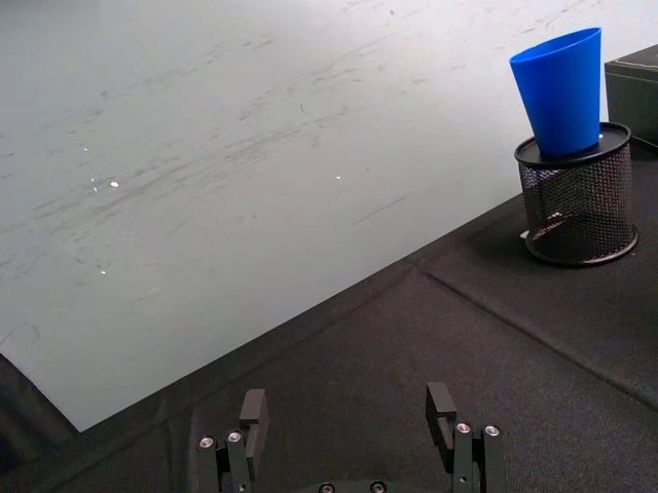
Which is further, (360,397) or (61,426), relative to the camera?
(61,426)

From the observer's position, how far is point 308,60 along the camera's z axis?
0.620 meters

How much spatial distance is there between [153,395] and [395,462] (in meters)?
0.270

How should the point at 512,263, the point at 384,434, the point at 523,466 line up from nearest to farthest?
the point at 523,466 → the point at 384,434 → the point at 512,263

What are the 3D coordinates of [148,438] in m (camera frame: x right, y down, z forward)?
(-0.162, 0.176, 0.356)

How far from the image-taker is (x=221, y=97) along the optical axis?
0.600m

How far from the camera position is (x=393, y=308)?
15.36 inches

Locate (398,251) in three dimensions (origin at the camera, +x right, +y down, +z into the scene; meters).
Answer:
(0.129, 0.020, 0.778)

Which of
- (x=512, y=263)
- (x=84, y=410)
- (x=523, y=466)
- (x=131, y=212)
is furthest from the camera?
(x=84, y=410)

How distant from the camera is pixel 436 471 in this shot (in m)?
0.237

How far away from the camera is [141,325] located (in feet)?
2.196

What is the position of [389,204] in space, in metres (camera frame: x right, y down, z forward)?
(0.106, -0.065, 0.740)

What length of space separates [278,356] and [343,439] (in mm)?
129

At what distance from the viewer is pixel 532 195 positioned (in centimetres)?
35.6

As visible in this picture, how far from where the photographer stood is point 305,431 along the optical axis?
11.81 inches

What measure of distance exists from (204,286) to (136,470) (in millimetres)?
376

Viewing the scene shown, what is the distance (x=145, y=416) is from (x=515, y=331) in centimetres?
34.2

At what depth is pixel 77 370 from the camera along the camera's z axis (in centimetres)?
65.9

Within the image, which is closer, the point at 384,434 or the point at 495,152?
the point at 384,434

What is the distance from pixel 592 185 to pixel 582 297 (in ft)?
0.286

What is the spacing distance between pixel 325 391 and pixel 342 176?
1.431 ft

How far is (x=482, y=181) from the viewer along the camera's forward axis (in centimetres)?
78.8

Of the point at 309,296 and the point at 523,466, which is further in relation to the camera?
the point at 309,296
